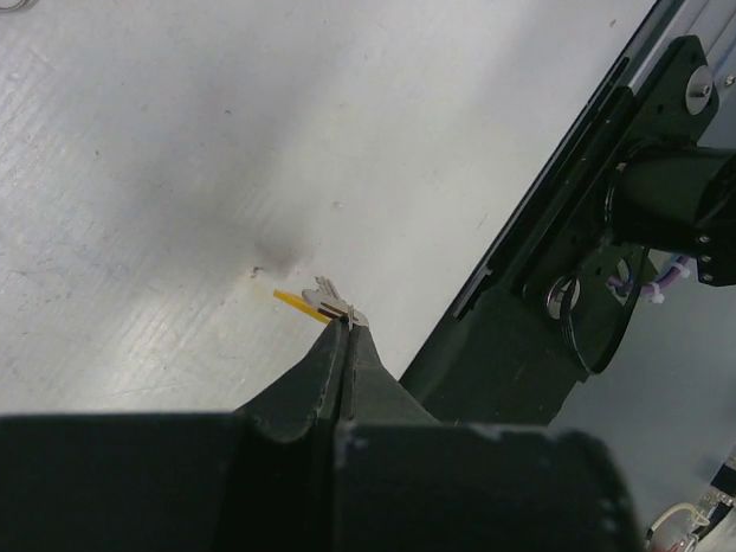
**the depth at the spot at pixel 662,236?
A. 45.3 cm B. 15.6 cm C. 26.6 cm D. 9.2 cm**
C. 26.6 cm

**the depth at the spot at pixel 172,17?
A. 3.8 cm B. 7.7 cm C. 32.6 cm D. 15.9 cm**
D. 15.9 cm

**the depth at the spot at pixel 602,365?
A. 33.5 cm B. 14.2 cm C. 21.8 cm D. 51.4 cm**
A. 33.5 cm

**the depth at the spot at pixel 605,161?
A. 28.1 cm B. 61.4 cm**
A. 28.1 cm

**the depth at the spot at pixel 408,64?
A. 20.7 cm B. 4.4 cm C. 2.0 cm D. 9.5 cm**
A. 20.7 cm

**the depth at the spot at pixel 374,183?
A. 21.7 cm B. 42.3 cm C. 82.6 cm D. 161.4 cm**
A. 21.7 cm

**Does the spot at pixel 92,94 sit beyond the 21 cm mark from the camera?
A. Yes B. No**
B. No

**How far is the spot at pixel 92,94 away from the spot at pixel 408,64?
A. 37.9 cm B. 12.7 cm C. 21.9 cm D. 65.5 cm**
B. 12.7 cm

